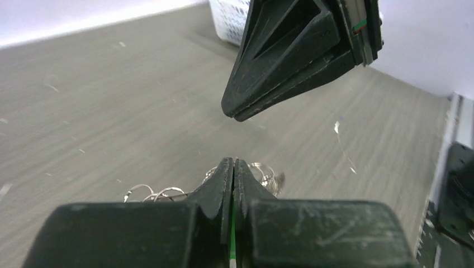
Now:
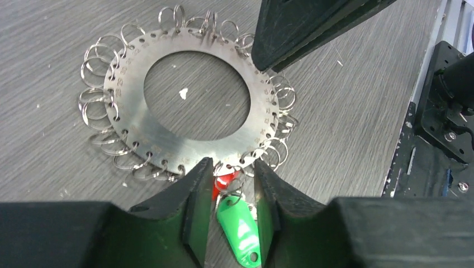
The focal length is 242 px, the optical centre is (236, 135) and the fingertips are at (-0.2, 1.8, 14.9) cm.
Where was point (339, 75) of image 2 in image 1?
[353, 181]
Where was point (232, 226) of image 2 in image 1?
out of view
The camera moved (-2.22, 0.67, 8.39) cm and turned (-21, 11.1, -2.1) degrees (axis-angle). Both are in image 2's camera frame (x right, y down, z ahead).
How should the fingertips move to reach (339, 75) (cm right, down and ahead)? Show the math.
In image 1: (353, 181)
Lens distortion: small
With the camera's turn undone = (353, 181) rotated by (21, -11.1, 2.1) degrees = (299, 94)
Disparity in x = 299 − 339 = -40 px
Pixels from centre = 299 − 236 = 63 px
Depth = (focal length × move right − pixels from centre × move ahead) ÷ disparity = (242 × (-2.22) − 63 × 8.39) ÷ (-40) = (-537.24 − 528.57) ÷ (-40) = -1065.81 ÷ (-40) = 26.6 cm
Right of the camera ≈ 11.3 cm
Down from the camera ≈ -6.7 cm
Offset = (right, down, depth) − fingertips = (11.3, -6.7, 26.6) − (-0.2, 1.8, 14.9) = (11.5, -8.5, 11.7) cm
Between the fingers? no
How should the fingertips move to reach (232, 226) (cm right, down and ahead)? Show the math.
In image 1: out of view, so can't triangulate
Depth by eye ≈ 15.9 cm
Right of the camera = (x − centre x) × depth ÷ focal length = (232 − 236) × 15.9 ÷ 242 = -0.3 cm
Down from the camera = (y − centre y) × depth ÷ focal length = (226 − 135) × 15.9 ÷ 242 = 6.0 cm
Offset = (right, down, depth) − fingertips = (-0.3, 6.0, 15.9) − (-0.2, 1.8, 14.9) = (-0.1, 4.2, 1.0) cm
Between the fingers? no
